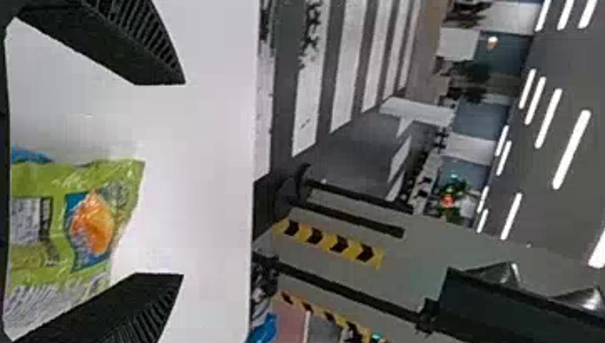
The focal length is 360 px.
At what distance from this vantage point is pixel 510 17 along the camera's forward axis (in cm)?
1137.0

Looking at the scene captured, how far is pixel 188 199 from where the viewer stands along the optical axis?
511mm

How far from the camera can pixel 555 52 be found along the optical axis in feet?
27.562

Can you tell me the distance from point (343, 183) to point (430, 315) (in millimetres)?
2627

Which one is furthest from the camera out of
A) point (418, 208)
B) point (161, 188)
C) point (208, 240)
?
point (418, 208)

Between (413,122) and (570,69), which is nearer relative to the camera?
(570,69)

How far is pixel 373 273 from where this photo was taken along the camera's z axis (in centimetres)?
244.8

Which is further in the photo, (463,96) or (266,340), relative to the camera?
(463,96)

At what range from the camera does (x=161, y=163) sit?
449 millimetres

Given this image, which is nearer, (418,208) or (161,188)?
(161,188)

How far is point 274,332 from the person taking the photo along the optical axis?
2.981 m

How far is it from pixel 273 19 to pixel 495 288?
66.85 inches

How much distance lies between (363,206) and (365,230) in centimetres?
45.3

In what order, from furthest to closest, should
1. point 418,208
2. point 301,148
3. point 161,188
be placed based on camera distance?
point 418,208 > point 301,148 > point 161,188

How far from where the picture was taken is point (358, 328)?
265.3 cm

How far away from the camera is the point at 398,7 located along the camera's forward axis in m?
4.322

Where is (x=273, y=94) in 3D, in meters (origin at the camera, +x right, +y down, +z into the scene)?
(-0.172, -0.457, 2.174)

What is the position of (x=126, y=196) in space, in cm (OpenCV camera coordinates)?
(-19.3, 2.8, 40.0)

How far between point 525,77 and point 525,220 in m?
6.835

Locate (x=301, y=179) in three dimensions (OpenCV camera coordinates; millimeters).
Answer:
(-5, 67, 2866)

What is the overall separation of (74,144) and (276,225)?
2.370 m

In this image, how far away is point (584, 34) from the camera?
641.7 cm

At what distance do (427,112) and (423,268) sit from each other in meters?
2.934
